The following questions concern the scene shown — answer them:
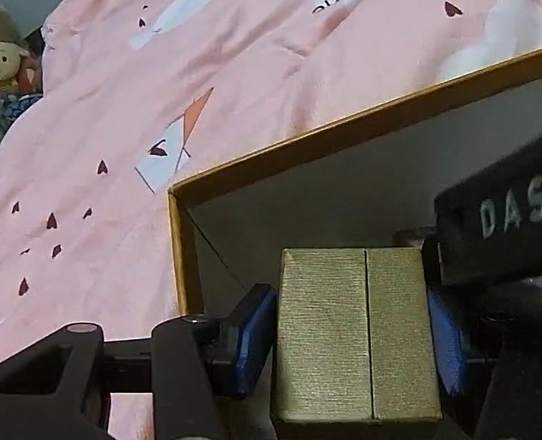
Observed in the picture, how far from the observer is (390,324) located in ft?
0.42

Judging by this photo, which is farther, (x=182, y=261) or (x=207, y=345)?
(x=182, y=261)

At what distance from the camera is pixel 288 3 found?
20.61 inches

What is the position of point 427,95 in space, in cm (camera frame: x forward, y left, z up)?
(16.1, -4.9, 3.9)

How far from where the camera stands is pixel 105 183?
1.475 ft

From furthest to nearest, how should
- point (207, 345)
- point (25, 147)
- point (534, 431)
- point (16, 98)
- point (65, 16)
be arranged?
point (16, 98) → point (65, 16) → point (25, 147) → point (207, 345) → point (534, 431)

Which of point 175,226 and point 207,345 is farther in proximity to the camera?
point 175,226

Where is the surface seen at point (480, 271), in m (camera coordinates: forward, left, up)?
(0.090, -0.037, -0.010)

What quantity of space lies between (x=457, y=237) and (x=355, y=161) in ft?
0.27

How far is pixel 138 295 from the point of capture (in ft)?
0.82

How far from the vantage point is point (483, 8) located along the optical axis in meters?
0.29

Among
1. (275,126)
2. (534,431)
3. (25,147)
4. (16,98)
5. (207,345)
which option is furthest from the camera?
(16,98)

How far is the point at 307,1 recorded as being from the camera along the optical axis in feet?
1.69

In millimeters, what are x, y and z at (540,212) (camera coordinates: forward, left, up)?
(70, -39, 1)

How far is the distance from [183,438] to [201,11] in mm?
589

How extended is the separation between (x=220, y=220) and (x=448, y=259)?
0.10 metres

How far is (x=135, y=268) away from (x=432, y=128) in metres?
0.17

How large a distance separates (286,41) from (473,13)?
226 mm

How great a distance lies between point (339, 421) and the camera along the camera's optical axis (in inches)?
4.46

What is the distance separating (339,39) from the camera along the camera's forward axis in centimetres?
31.9

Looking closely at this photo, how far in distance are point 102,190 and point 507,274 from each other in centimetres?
40.7

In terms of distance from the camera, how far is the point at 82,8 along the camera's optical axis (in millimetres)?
837

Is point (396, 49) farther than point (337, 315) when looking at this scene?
Yes
